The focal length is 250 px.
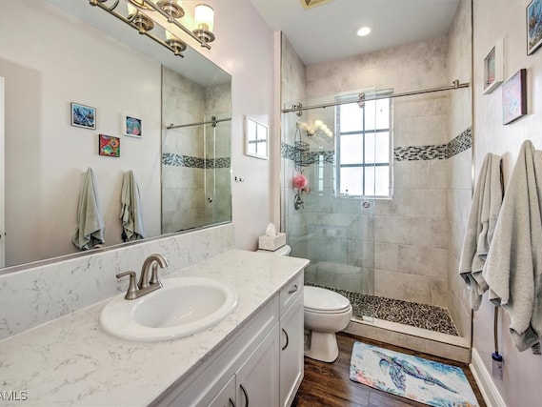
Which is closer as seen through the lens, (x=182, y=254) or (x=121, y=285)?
(x=121, y=285)

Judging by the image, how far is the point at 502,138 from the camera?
4.29ft

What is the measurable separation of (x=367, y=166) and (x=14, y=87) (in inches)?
99.4

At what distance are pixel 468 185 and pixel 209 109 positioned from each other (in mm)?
1925

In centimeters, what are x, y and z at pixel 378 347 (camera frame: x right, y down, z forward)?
(85, 113, 197)

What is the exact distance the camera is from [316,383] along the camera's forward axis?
1.60 metres

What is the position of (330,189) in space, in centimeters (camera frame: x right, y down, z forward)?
(59, -15, 251)

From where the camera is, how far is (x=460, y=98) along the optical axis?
6.71 ft

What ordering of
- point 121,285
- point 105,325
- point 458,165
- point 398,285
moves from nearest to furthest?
point 105,325 < point 121,285 < point 458,165 < point 398,285

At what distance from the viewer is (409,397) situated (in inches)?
58.7

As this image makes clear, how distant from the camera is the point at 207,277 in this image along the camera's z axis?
121 cm

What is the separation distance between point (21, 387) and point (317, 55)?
129 inches

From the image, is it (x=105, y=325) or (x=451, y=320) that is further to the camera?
(x=451, y=320)

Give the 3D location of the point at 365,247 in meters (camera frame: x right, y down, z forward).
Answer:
(0.91, 0.42, 2.42)

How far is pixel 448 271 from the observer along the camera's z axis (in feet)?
7.99

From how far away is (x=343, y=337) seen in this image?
210 cm

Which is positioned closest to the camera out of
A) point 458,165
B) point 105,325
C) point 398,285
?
point 105,325

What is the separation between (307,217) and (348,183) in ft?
1.77

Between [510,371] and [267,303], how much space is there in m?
1.26

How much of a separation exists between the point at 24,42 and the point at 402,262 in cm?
309

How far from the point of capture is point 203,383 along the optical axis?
684 millimetres

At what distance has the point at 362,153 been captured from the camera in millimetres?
2570

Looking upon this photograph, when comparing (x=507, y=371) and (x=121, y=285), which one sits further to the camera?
(x=507, y=371)
